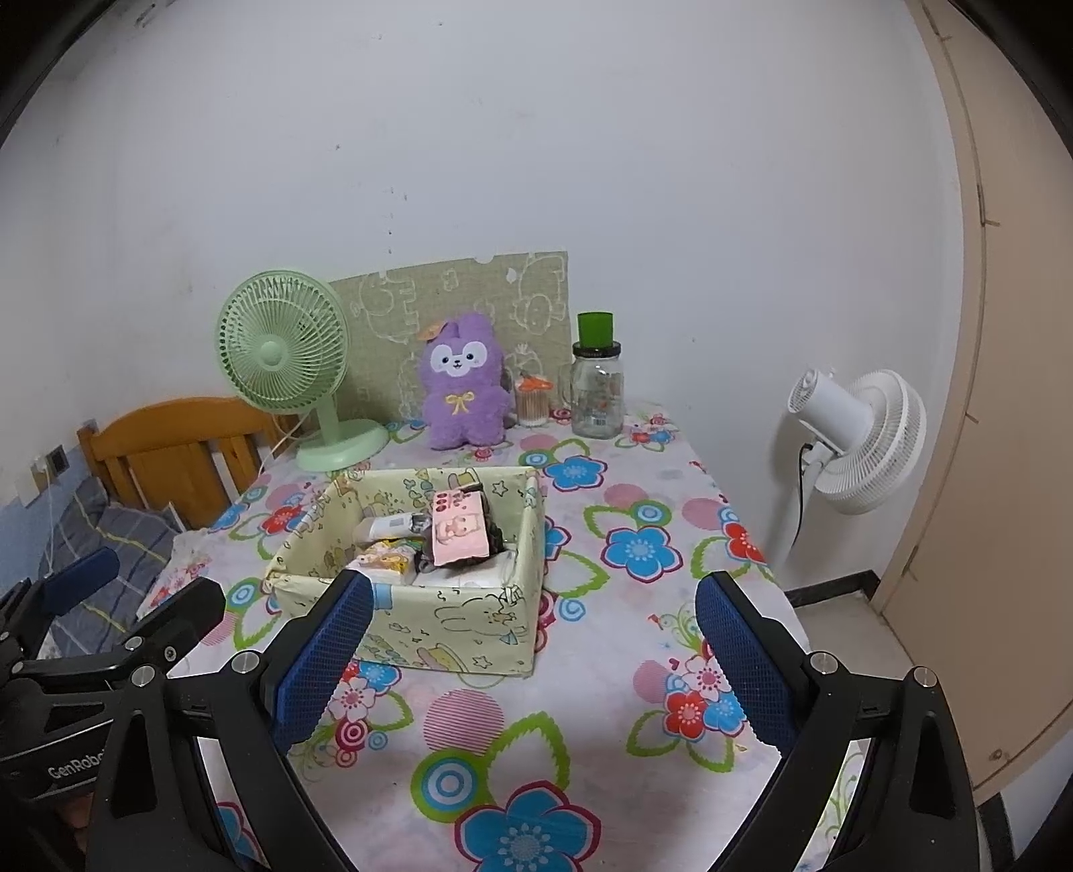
Operator: Would a photo of the purple plush toy at x=467, y=404 taken from the same distance as one of the pink packet at x=460, y=534 show it larger?
Robot: yes
Operator: In the camera image, which way does the gripper travel when it goes straight from the white floor fan at x=870, y=428 over to the green lid at x=594, y=325: right or left?
Robot: left
Operator: Would the right arm have the shorter reach to the white floor fan at x=870, y=428, if arms stood at the photo's left and right edges?
Robot: yes
